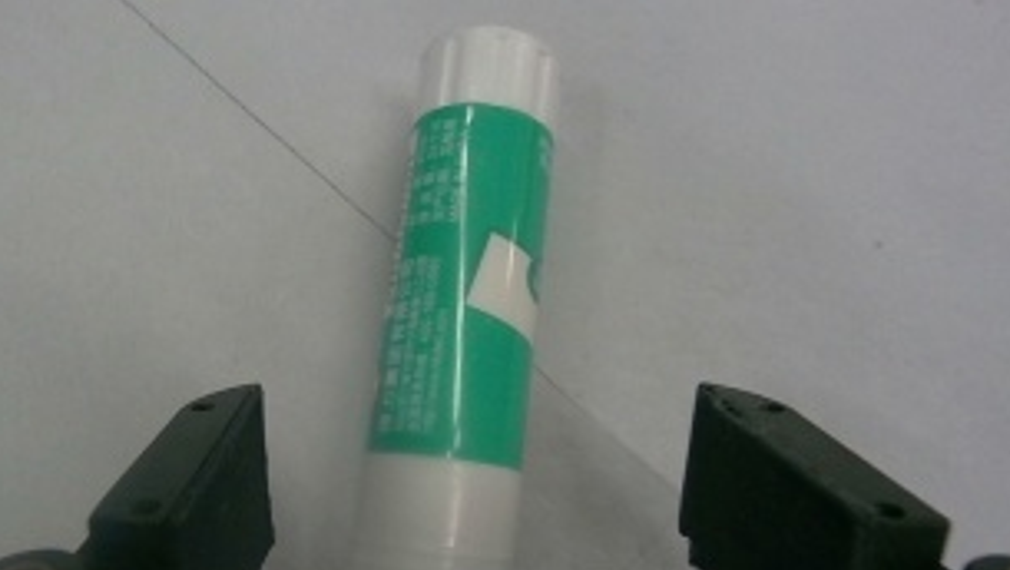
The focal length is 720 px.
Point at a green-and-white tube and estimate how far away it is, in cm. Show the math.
Location: (442, 492)
Opposite edges: (385, 320), (533, 342)
Size in the image = √((533 − 385)² + (342 − 320)²) = 150 px
Physical size ≈ 2.3 cm
Depth = focal length × physical size / size in the image = 720 × 2.3 / 150 = 11.0 cm
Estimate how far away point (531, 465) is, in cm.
12.9
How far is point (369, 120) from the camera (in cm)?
14.2
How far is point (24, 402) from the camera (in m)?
0.137
